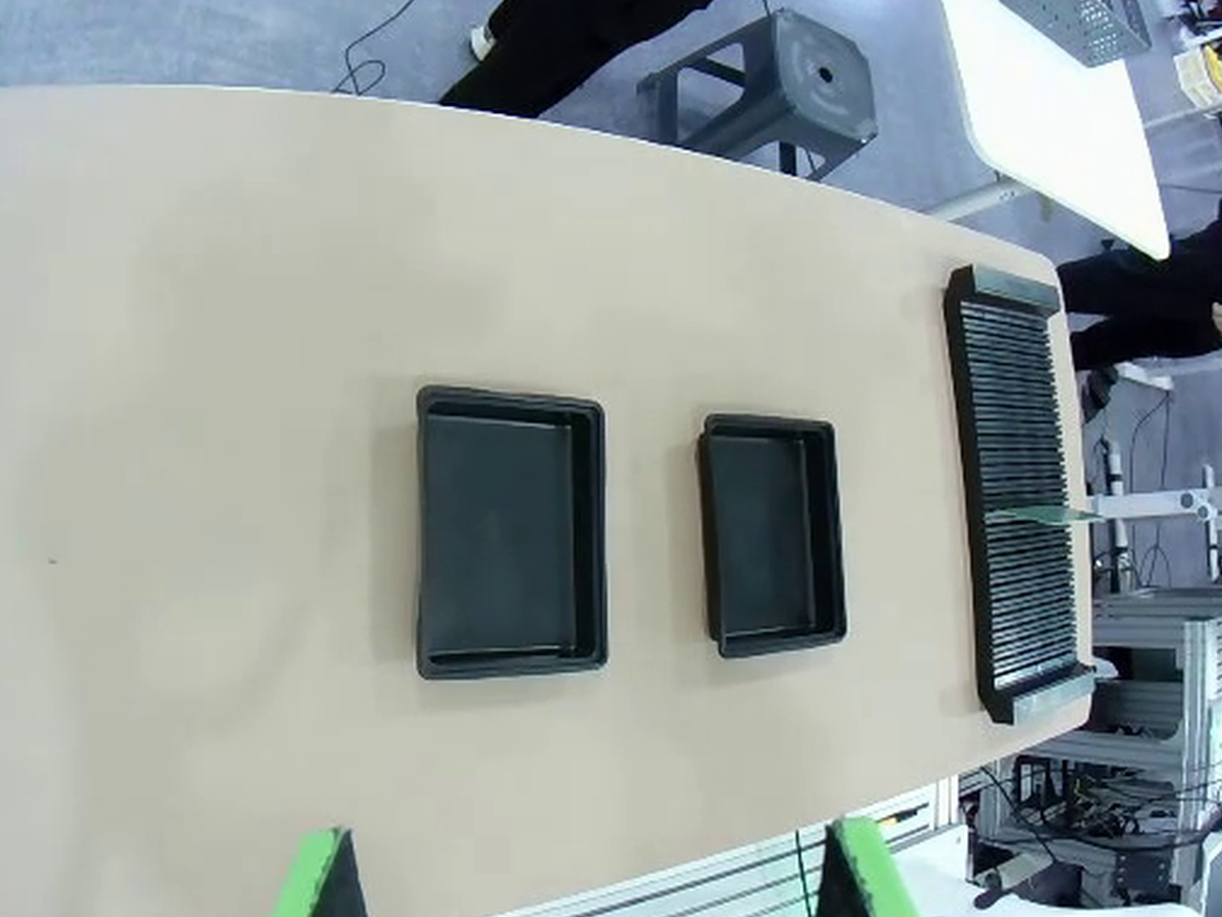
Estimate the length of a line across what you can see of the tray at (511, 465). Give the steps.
Real span ≈ 12.7 cm
Edge pixels: (422, 533), (603, 533)
Span in the image = 603 - 422 = 181 px
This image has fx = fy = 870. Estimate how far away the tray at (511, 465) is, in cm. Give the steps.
Distance from the camera = focal length × real span / span in the image = 870 × 12.7 / 181 = 61.0 cm
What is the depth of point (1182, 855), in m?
1.53
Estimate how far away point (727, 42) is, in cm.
152.1
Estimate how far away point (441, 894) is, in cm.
58.0
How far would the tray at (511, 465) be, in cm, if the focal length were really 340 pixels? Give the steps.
Distance from the camera = focal length × real span / span in the image = 340 × 12.7 / 181 = 23.9 cm
